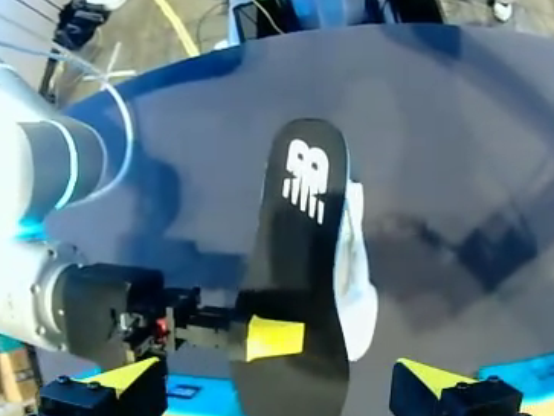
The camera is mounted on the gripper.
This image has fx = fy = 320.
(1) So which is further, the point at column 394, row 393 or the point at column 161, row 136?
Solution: the point at column 161, row 136
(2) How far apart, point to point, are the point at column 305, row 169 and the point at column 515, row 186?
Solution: roughly 44 cm
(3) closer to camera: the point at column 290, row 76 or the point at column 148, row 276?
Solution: the point at column 148, row 276
